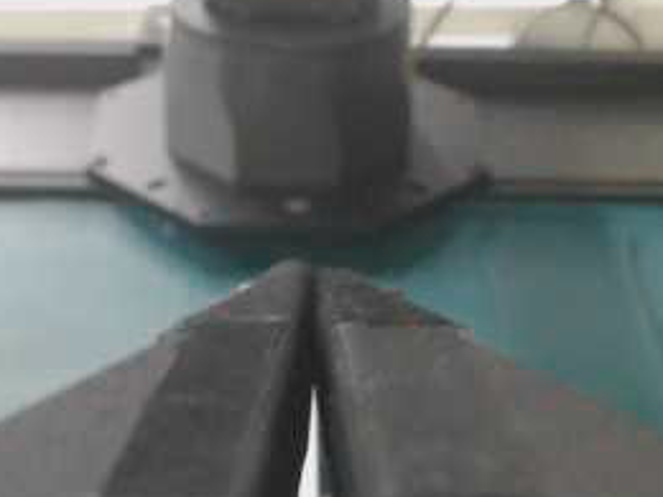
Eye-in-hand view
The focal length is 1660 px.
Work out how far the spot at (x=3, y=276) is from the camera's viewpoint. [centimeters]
53.8
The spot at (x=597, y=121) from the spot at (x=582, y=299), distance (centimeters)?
15.6
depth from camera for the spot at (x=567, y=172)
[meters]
0.621
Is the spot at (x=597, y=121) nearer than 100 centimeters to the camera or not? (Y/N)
Y
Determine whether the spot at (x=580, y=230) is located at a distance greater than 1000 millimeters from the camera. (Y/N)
N
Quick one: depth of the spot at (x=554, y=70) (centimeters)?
68.8
